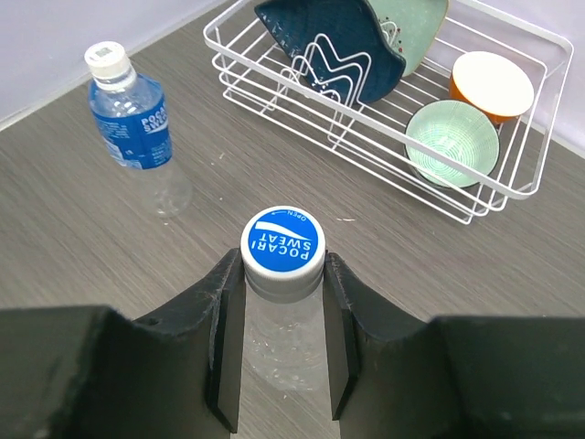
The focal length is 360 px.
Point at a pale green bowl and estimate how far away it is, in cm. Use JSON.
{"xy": [452, 127], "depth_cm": 44.0}
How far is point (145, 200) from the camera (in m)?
0.41
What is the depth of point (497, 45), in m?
0.53
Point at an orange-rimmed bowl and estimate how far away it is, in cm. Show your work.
Position in the image: (488, 81)
Opposite edges: (454, 63), (530, 108)
Apparent span = sqrt((530 - 454)**2 + (108 - 63)**2) = 88 px
True span ~ 11.7 cm
Depth = focal length * true span / apparent span = 360 * 11.7 / 88 = 47.9 cm
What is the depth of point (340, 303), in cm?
9.8
